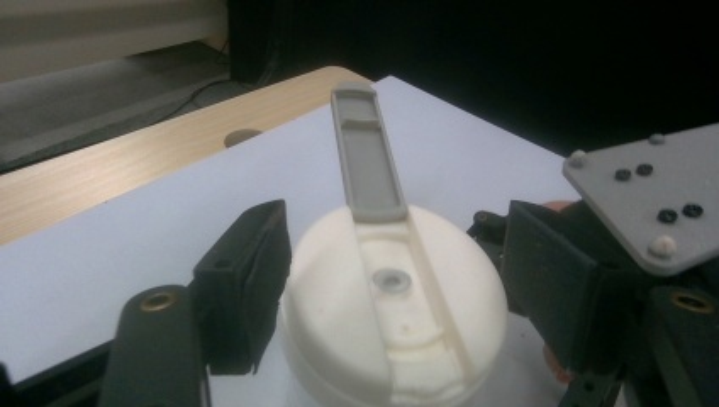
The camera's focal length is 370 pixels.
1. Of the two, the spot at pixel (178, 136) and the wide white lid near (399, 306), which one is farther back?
The spot at pixel (178, 136).
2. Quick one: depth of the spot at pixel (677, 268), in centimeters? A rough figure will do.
10 centimeters.
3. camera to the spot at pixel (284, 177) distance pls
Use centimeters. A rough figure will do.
33 centimeters.
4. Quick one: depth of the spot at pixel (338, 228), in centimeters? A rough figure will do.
14 centimeters.
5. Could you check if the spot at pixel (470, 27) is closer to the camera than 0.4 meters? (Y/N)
N.
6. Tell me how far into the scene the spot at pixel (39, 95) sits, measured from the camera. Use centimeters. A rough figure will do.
139 centimeters.
